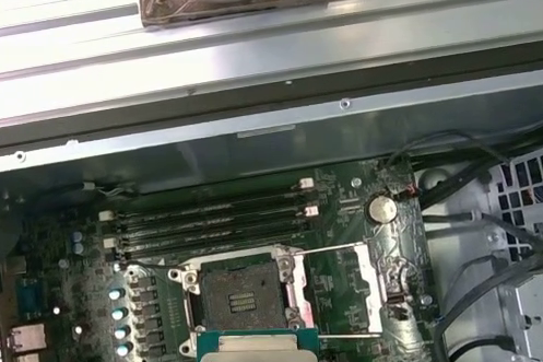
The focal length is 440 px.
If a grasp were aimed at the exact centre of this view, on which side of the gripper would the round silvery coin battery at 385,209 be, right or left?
Right.
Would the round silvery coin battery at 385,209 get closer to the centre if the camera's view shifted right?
Yes.
